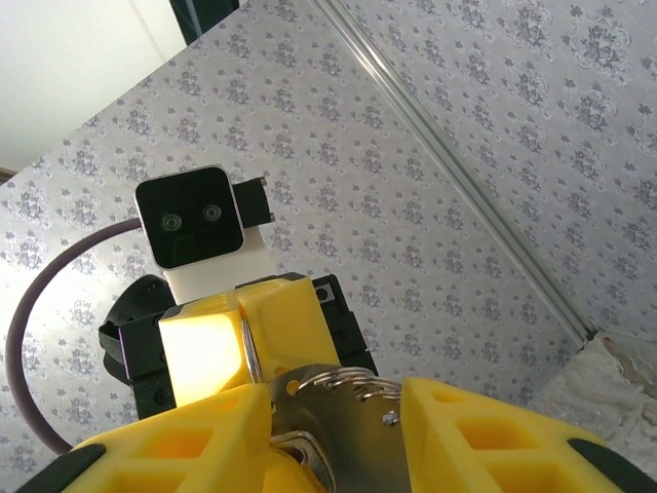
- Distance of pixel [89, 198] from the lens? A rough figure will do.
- 28 in
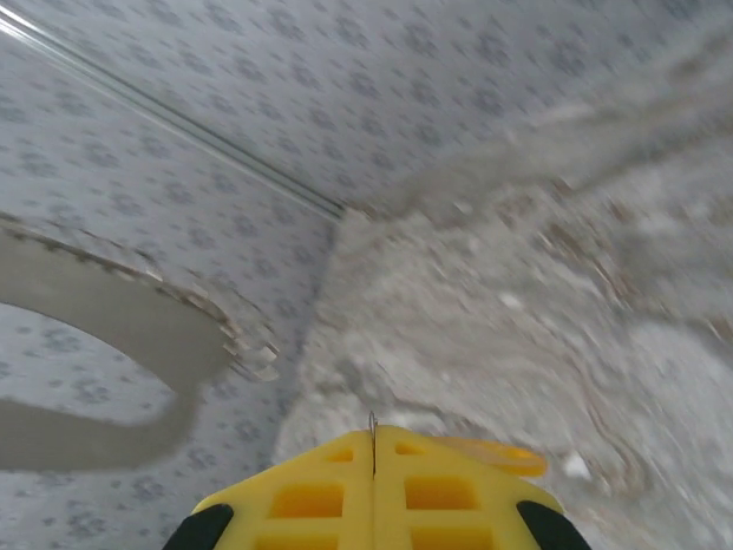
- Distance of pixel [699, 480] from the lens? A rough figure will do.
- 12 in
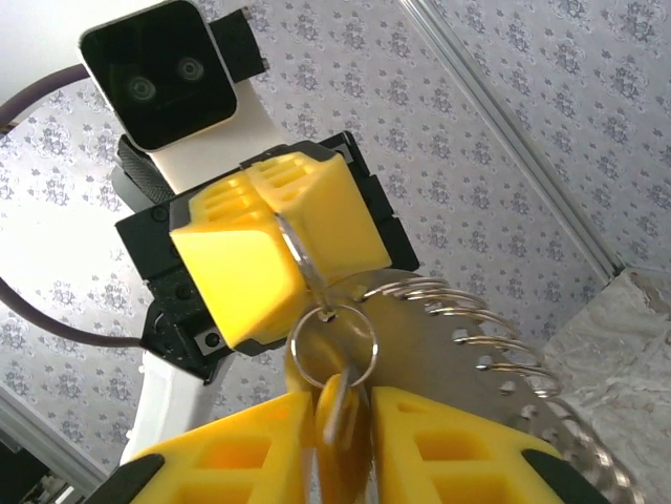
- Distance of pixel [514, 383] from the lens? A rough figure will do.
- 4 in
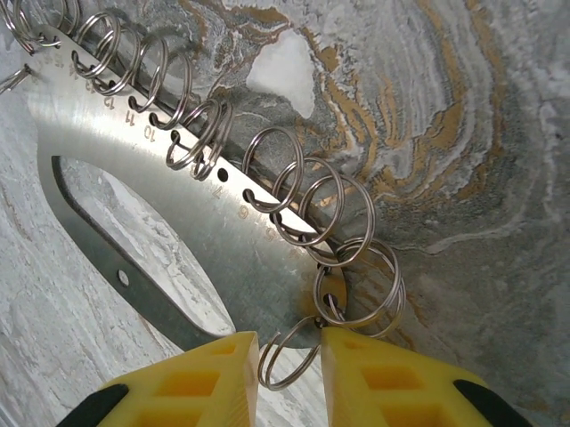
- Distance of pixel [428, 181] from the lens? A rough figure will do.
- 3 in
